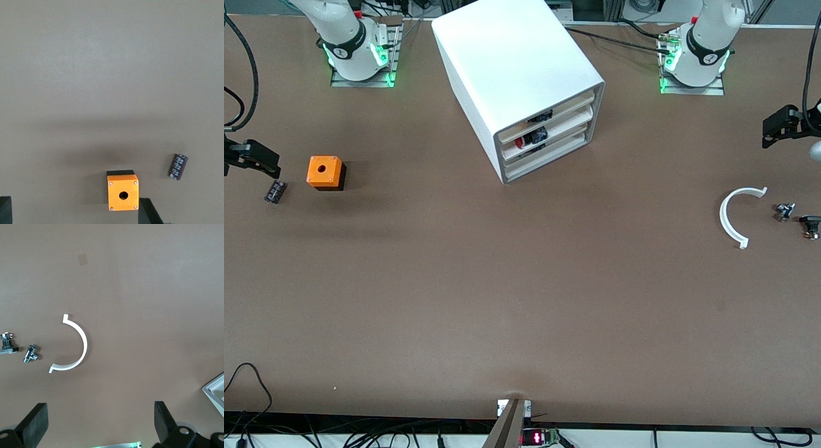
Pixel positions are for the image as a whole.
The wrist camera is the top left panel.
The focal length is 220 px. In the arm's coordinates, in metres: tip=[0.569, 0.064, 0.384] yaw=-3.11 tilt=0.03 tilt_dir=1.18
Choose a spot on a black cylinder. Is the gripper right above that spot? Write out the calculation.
Black cylinder: at (178, 167)
Going straight down, the gripper lands at: (87, 125)
Offset right in the picture: about 0.227 m
Offset up in the picture: about -0.105 m
Picture right, in the arm's axes = (cos(yaw), sin(yaw)) = (cos(-3.11), sin(-3.11)) = (-1.000, -0.032)
Picture up, in the arm's axes = (-sin(yaw), cos(yaw)) = (0.032, -1.000)
Move = offset right * picture right + offset up * picture up = 0.227 * (-1.000, -0.032) + (-0.105) * (0.032, -1.000) = (-0.230, 0.098) m
Target = tip + move = (0.569, 0.064) + (-0.230, 0.098) = (0.339, 0.162) m
Length of the move = sqrt((-0.230)^2 + 0.098^2) = 0.250 m
Lined up (within 0.02 m)? 0.250 >= 0.02, so no
